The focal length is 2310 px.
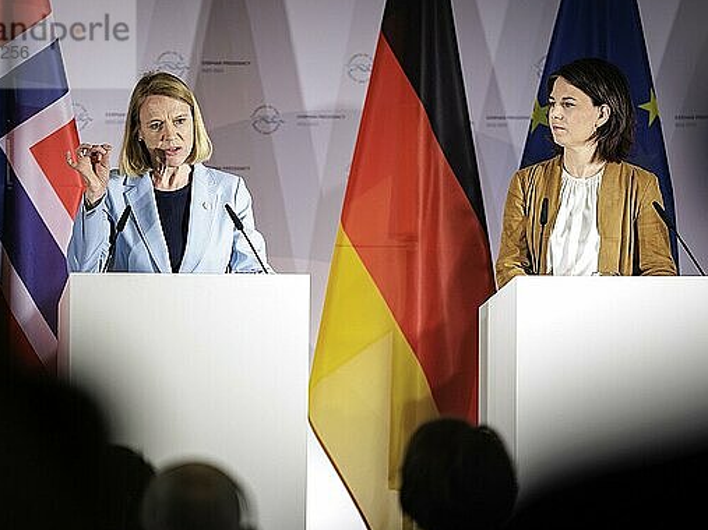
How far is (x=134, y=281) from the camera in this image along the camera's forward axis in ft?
19.3

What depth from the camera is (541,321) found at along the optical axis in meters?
5.44

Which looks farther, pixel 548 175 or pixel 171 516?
pixel 548 175

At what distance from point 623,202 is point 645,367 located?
11.2 ft

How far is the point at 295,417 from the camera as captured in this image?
578cm

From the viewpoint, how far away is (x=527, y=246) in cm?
897

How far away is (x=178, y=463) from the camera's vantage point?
1578mm

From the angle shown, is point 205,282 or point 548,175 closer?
point 205,282

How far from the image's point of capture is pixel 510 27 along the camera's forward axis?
955 centimetres

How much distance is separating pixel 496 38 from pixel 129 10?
5.03 feet

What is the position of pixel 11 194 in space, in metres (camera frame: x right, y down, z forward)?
(-1.40, -0.29, 9.47)

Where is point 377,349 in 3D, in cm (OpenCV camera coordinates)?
(10, 34, 935)

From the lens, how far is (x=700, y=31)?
9.46 metres

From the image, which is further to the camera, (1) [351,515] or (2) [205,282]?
(1) [351,515]

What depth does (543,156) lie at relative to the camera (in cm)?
926

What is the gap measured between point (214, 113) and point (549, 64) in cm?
138

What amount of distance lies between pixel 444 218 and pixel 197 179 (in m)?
1.05

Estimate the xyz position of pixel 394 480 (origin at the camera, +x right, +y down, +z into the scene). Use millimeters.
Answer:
(163, 869, 9305)

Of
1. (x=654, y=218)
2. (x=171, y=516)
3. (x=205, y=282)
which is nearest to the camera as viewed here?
(x=171, y=516)

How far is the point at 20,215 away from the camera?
31.0 ft

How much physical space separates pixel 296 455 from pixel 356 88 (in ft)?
13.1

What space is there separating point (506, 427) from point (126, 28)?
13.6 feet

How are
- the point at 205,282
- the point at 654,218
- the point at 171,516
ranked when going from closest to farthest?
the point at 171,516 → the point at 205,282 → the point at 654,218
